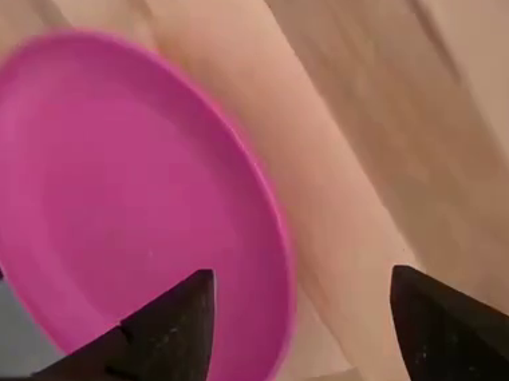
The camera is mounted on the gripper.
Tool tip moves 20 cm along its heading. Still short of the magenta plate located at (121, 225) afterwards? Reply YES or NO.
NO
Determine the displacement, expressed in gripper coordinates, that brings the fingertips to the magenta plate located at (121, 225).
Shift 8.1 cm to the left, 2.6 cm down and 10.4 cm forward.
